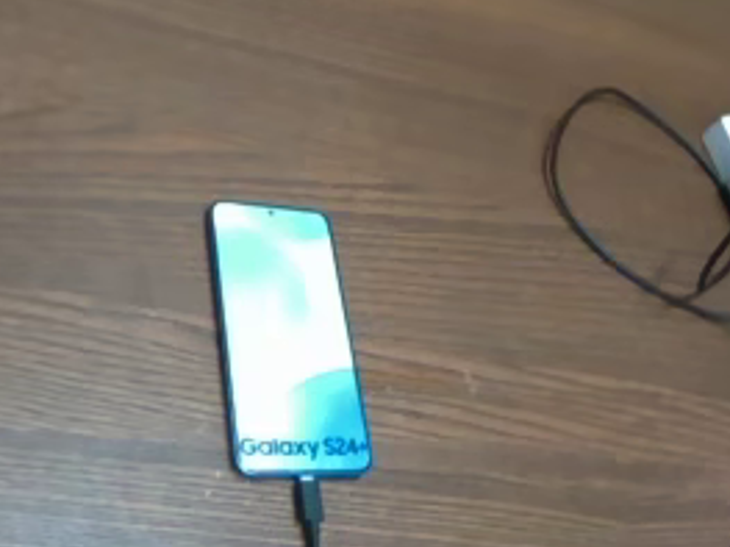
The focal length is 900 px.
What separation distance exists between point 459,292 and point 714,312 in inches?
8.72

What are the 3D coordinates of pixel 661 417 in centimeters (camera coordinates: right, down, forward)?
(18.6, 9.1, 60.1)

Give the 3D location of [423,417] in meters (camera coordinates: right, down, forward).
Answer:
(0.030, 0.079, 0.511)

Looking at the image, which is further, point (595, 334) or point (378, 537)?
point (595, 334)

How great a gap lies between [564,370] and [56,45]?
0.369 meters

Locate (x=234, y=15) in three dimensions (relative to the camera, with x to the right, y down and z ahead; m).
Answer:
(-0.089, -0.176, 0.602)

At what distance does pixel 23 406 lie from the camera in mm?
405

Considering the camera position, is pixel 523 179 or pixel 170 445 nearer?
pixel 170 445

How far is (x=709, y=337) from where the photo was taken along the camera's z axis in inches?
26.11

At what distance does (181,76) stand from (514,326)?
260 mm

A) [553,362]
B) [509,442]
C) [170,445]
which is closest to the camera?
[170,445]

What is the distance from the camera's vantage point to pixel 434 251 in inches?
22.81

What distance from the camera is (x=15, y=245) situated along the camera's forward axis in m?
0.442

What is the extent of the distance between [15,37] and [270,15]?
7.25 inches

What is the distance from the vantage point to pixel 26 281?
0.435 meters

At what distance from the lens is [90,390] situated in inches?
16.74

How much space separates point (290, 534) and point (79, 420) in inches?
4.53

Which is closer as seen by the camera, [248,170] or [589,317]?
[248,170]

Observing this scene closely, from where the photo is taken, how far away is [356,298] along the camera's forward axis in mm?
530

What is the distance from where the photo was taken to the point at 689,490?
580 millimetres

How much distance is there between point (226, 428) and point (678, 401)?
31.7 cm

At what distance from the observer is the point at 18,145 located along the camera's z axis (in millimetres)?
471

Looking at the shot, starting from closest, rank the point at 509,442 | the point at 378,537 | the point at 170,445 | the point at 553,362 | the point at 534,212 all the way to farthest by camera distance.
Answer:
the point at 170,445
the point at 378,537
the point at 509,442
the point at 553,362
the point at 534,212
